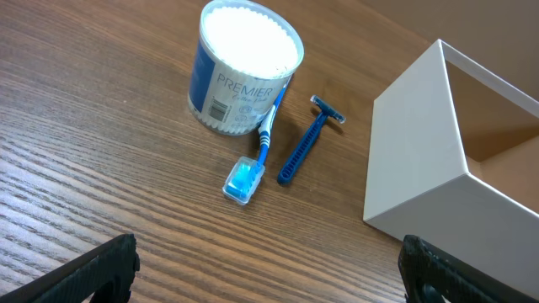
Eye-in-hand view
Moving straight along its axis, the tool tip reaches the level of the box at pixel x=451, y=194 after 3.4 in.
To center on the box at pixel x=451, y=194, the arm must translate right.
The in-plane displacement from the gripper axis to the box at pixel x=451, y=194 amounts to 5.0 in to the right and 1.5 in down.
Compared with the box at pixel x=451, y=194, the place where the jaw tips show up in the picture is lower.
